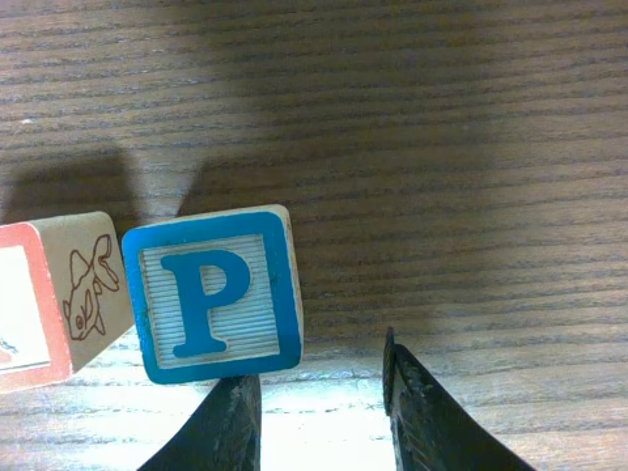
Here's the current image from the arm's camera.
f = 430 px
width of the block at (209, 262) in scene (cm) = 3.0
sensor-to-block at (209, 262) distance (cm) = 7.6
